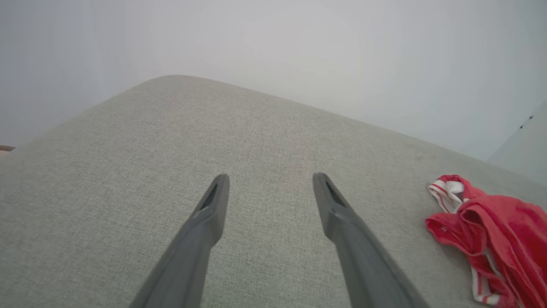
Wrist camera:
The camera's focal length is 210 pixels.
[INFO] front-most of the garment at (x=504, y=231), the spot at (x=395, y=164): garment at (x=504, y=231)
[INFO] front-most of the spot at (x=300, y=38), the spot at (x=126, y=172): spot at (x=126, y=172)
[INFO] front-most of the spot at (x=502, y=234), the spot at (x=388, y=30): spot at (x=502, y=234)
